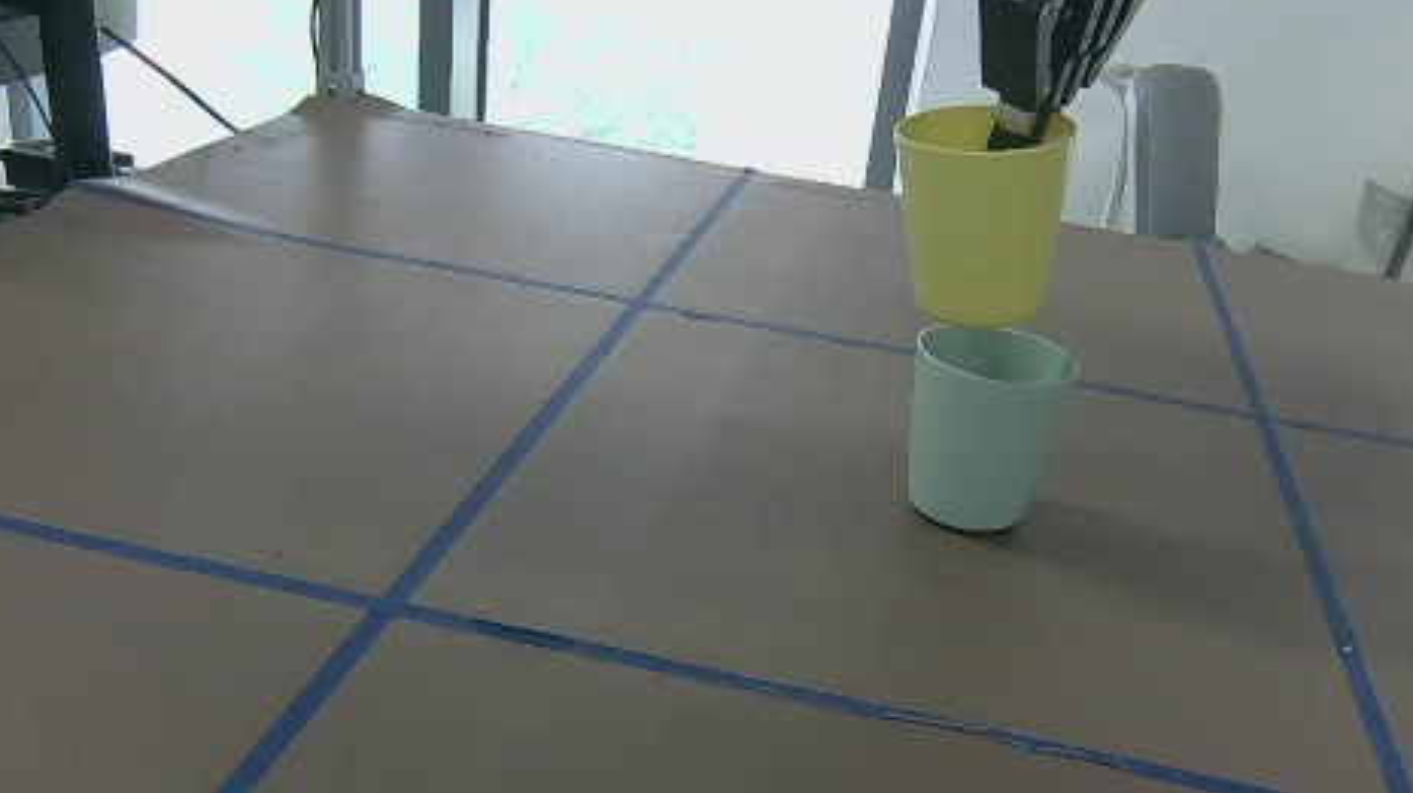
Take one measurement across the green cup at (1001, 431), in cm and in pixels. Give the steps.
Actual span ≈ 7.0 cm
Endpoints: (908, 426), (1057, 435)
Span in the image = sqrt((1057 - 908)^2 + (435 - 426)^2) = 149 px
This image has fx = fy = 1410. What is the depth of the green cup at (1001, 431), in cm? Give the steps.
Depth = focal length * actual span / span in the image = 1410 * 7.0 / 149 = 66.2 cm
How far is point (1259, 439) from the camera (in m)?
0.836
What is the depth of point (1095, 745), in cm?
53.9
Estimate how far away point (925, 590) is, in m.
0.624
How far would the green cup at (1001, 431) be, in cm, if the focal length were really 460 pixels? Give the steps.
Depth = focal length * actual span / span in the image = 460 * 7.0 / 149 = 21.6 cm
